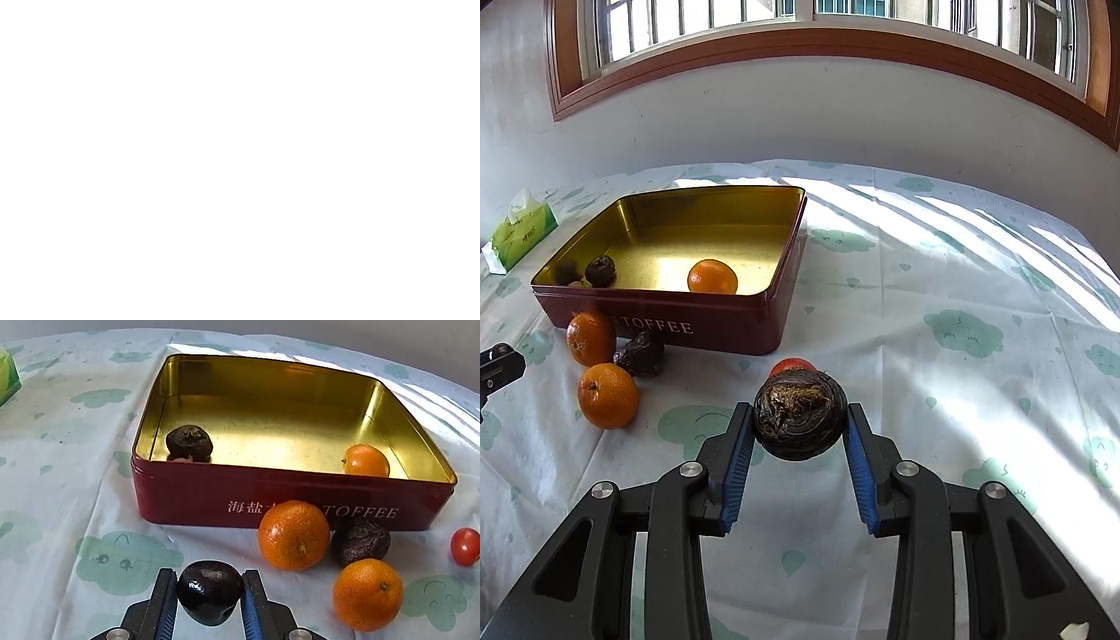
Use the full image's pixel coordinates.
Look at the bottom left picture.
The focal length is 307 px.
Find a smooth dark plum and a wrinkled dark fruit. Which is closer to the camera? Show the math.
Smooth dark plum: at (210, 590), depth ≈ 10.5 cm
Wrinkled dark fruit: at (188, 444), depth ≈ 22.9 cm
Comparison: 10.5 < 22.9
Closer to the camera: smooth dark plum
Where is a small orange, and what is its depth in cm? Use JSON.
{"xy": [366, 462], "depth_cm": 21.3}
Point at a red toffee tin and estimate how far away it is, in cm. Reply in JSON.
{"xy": [205, 494], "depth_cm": 17.9}
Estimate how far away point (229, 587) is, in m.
0.107
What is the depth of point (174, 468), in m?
0.166
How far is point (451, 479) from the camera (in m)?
0.179
